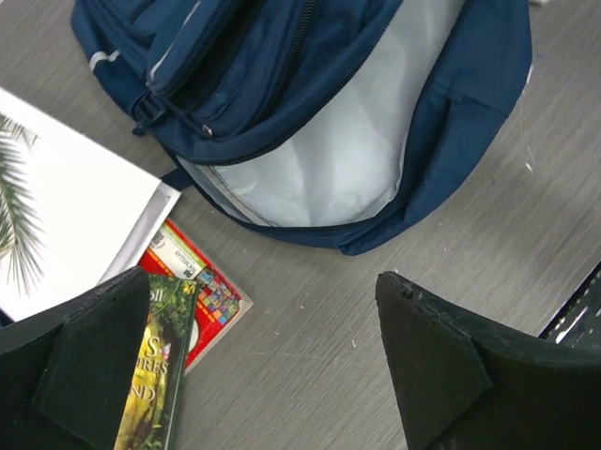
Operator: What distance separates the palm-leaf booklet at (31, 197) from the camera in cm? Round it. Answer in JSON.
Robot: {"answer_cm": 36}
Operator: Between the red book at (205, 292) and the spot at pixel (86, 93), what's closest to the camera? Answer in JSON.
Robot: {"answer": "red book at (205, 292)"}
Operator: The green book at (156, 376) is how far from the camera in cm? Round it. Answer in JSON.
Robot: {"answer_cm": 35}
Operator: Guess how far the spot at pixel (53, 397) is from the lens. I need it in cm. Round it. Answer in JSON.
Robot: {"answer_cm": 8}
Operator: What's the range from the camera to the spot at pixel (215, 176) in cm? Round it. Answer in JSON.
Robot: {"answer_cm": 37}
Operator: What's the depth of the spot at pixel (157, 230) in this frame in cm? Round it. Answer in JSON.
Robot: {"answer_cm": 38}
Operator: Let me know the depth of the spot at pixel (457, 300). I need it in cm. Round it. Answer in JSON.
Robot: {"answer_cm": 38}
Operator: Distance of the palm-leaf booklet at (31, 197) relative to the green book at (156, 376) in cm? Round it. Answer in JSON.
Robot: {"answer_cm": 21}
